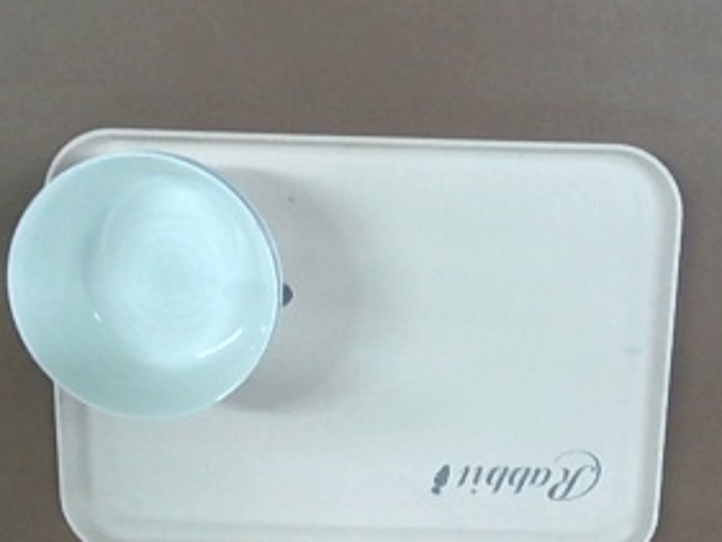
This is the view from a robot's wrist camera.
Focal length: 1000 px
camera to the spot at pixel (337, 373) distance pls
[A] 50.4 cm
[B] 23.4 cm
[A]
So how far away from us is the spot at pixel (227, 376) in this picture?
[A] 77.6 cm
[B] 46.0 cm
[B]
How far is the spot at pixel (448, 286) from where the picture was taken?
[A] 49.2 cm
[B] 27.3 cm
[A]
